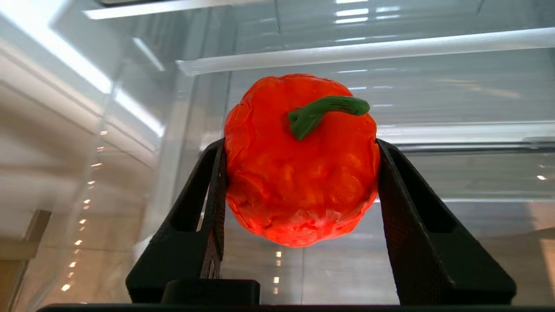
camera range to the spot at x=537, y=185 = 30.1 cm.
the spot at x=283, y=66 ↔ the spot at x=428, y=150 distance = 19.9 cm.
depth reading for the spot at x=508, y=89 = 28.1 cm.
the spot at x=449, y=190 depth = 31.6 cm.
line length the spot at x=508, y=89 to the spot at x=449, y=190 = 11.9 cm.
